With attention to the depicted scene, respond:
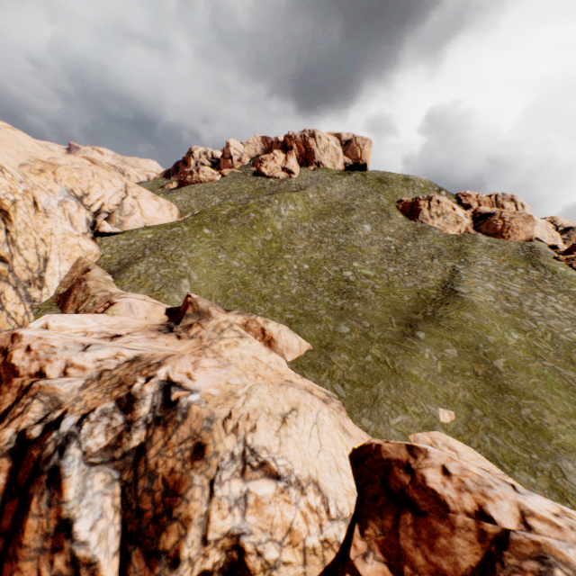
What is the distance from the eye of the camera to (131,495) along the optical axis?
9.25 metres

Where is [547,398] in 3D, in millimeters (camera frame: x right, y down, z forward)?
(17271, 7333, 19156)

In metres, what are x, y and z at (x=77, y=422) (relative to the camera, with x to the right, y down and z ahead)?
(-7.07, 4.53, 9.70)

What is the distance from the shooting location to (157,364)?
11797 millimetres

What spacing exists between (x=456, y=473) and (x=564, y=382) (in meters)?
18.1

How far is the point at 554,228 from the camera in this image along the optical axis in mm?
71625

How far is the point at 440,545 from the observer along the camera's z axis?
8445mm

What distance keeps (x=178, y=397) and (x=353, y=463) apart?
7456 mm

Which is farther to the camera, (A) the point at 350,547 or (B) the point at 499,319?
(B) the point at 499,319

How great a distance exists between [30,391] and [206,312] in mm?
12561

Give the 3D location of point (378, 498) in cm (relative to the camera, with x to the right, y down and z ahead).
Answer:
(324, 753, 1032)

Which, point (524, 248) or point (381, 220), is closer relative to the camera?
point (524, 248)

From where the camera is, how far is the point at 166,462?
9.31 meters

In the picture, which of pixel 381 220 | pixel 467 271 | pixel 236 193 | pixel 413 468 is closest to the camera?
pixel 413 468

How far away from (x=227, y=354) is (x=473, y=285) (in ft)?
97.6

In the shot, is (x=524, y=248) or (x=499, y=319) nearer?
(x=499, y=319)

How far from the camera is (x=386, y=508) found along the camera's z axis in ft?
32.7

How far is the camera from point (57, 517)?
809 cm

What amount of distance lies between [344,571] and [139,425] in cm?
800

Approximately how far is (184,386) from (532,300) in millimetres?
38018

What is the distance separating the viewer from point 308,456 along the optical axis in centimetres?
1030

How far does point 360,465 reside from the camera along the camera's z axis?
455 inches

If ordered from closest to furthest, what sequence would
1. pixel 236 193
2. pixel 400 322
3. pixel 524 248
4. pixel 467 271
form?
pixel 400 322, pixel 467 271, pixel 524 248, pixel 236 193
